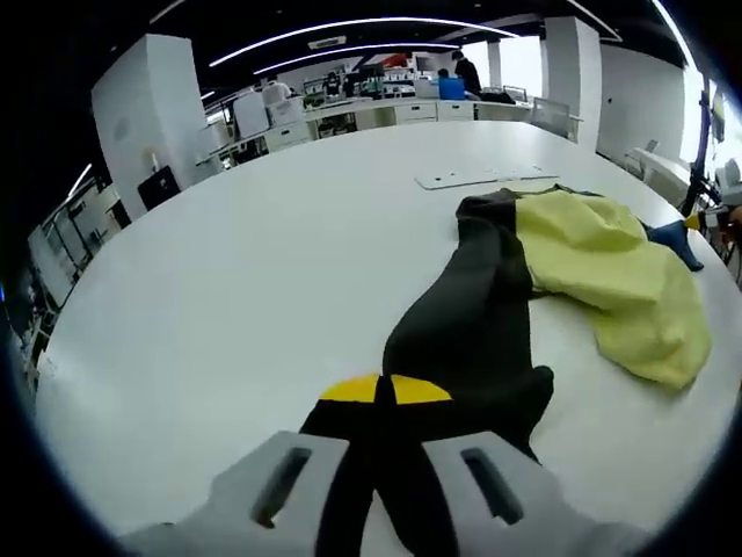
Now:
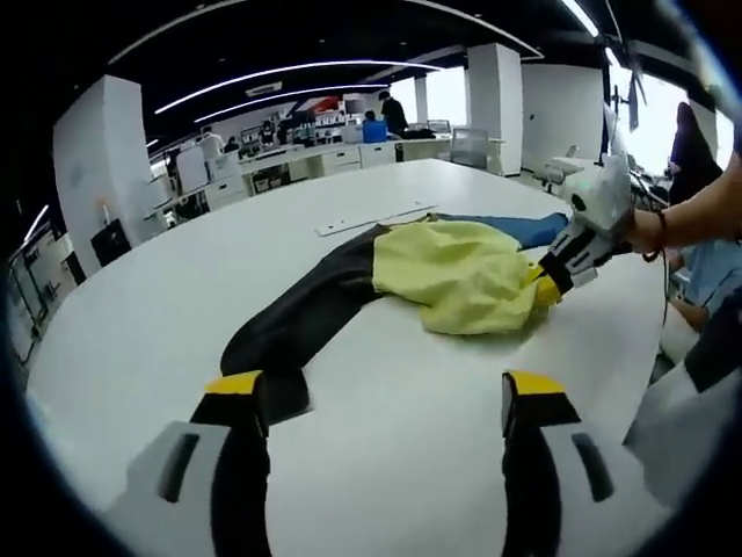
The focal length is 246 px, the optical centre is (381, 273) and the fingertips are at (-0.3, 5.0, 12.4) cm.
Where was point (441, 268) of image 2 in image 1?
[605, 263]
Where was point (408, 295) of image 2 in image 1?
[581, 294]
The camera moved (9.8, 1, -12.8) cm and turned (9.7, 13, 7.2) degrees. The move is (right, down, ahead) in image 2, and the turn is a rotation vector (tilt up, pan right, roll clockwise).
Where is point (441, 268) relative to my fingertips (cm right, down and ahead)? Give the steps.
In image 1: (605, 263)
Lens distortion: too large to triangulate
Estimated depth ≈ 35.3 cm
Right of the camera = (x - centre x) × depth / focal length = (441 - 381) × 35.3 / 246 = 8.6 cm
Down from the camera = (y - centre y) × depth / focal length = (268 - 273) × 35.3 / 246 = -0.7 cm
From the fingertips = (right, down, depth) - fingertips = (8.6, -0.7, 35.3) - (-0.3, 5.0, 12.4) = (8.9, -5.7, 22.9) cm
If I closed now, would that point be between the fingertips? no
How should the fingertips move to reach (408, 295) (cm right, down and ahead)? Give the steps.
In image 1: (581, 294)
Lens distortion: too large to triangulate
Estimated depth ≈ 30.6 cm
Right of the camera = (x - centre x) × depth / focal length = (408 - 381) × 30.6 / 246 = 3.4 cm
Down from the camera = (y - centre y) × depth / focal length = (295 - 273) × 30.6 / 246 = 2.7 cm
From the fingertips = (right, down, depth) - fingertips = (3.4, 2.7, 30.6) - (-0.3, 5.0, 12.4) = (3.7, -2.3, 18.2) cm
If I closed now, would that point be between the fingertips? no
